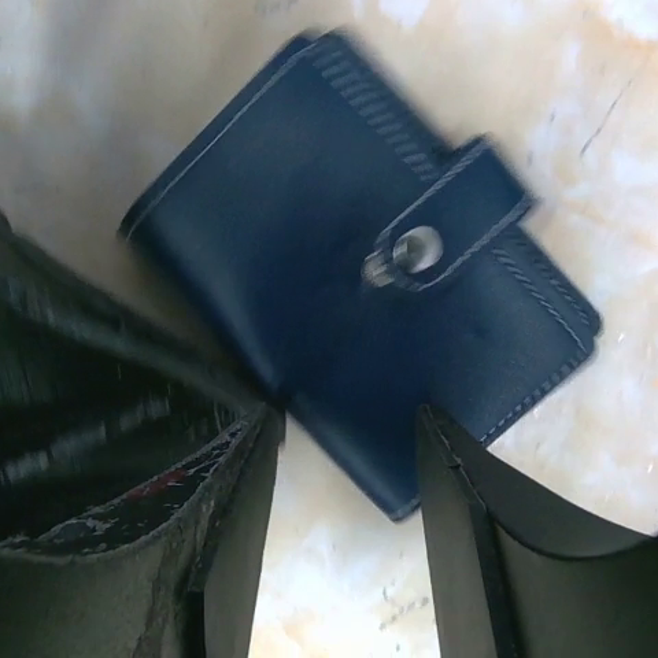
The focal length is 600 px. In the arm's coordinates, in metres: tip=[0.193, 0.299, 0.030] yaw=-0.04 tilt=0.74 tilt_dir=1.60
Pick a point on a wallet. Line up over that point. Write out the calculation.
Wallet: at (326, 225)
Spot straight below the gripper: (347, 411)
Gap right in the picture: about -0.004 m
Gap up in the picture: about 0.046 m
Picture right, in the arm's axes = (cos(yaw), sin(yaw)) = (cos(-0.04), sin(-0.04)) = (0.999, -0.040)
Picture up, in the arm's axes = (-sin(yaw), cos(yaw)) = (0.040, 0.999)
Move = gap right * picture right + gap up * picture up = -0.004 * (0.999, -0.040) + 0.046 * (0.040, 0.999) = (-0.002, 0.046) m
Goal = tip + move = (0.193, 0.299) + (-0.002, 0.046) = (0.191, 0.345) m
Distance to move = sqrt((-0.002)^2 + 0.046^2) = 0.046 m
Lined up to begin with (within 0.02 m)? 0.046 >= 0.02, so no
